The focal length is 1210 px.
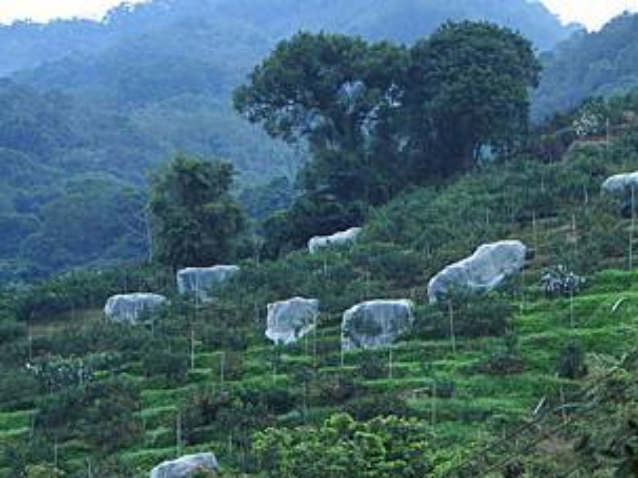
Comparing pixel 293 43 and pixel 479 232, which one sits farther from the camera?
pixel 293 43

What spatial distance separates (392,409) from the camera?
15565 millimetres

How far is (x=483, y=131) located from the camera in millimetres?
31814

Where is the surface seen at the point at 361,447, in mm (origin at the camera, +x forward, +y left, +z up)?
(12571, -437, -2171)

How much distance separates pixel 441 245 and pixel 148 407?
23.9 ft

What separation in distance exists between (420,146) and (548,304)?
49.3ft

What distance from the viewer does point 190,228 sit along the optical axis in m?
28.0

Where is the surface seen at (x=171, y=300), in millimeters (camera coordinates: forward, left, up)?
(24853, 2974, -1243)

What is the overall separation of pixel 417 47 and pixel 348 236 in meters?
8.28

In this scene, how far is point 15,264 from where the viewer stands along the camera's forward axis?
4696 cm

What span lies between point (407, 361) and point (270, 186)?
30.3 m

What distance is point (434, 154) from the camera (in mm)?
33060

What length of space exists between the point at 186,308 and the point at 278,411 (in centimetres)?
679

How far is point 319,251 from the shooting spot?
25788 millimetres

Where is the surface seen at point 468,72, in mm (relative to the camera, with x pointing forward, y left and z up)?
(31497, -3887, 4323)

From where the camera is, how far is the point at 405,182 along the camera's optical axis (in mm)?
32750

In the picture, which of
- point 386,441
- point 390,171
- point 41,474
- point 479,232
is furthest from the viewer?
point 390,171

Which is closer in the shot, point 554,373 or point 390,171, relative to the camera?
point 554,373

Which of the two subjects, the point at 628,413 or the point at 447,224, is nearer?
the point at 628,413

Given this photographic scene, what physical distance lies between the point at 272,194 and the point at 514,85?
16.8m

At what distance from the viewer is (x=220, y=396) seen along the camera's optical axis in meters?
17.7

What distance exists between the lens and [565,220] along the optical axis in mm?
23294

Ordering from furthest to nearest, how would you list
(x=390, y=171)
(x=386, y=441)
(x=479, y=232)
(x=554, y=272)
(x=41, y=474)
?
1. (x=390, y=171)
2. (x=479, y=232)
3. (x=554, y=272)
4. (x=386, y=441)
5. (x=41, y=474)
